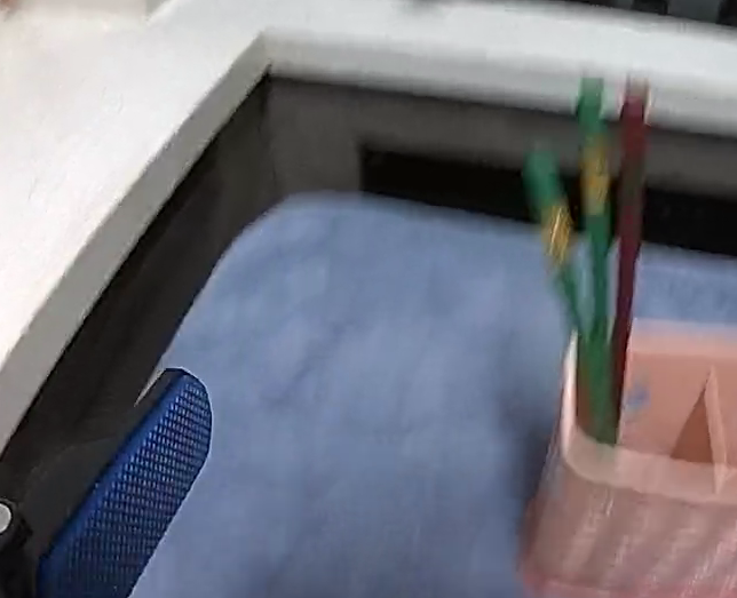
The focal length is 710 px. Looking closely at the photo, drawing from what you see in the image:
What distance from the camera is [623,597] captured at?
1.019 ft

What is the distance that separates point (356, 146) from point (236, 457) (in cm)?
38.3

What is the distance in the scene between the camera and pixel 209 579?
0.34m

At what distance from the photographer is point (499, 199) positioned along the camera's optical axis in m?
0.68

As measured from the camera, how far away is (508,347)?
0.43 m

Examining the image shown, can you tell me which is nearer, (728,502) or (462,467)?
(728,502)

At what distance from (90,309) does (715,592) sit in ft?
1.31

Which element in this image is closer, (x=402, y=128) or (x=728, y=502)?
(x=728, y=502)

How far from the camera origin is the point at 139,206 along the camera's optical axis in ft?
1.57

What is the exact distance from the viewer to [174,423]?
0.11 meters

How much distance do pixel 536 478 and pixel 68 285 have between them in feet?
0.98

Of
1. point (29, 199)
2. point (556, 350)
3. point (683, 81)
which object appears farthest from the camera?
point (683, 81)

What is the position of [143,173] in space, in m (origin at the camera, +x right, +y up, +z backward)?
(-0.160, 0.082, -0.476)

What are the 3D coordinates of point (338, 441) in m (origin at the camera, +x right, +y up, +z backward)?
(-0.019, -0.081, -0.395)

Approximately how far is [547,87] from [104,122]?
36.6 centimetres

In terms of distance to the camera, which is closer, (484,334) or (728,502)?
(728,502)

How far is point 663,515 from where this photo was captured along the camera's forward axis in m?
0.24

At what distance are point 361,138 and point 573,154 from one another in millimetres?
206

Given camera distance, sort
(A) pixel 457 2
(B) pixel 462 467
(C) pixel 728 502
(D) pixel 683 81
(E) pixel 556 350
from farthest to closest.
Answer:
(A) pixel 457 2
(D) pixel 683 81
(E) pixel 556 350
(B) pixel 462 467
(C) pixel 728 502

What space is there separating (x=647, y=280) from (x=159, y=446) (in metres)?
0.41

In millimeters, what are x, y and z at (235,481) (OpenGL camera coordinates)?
(-75, -103, -380)

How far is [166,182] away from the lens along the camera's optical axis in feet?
1.66

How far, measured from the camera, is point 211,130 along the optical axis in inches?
21.84
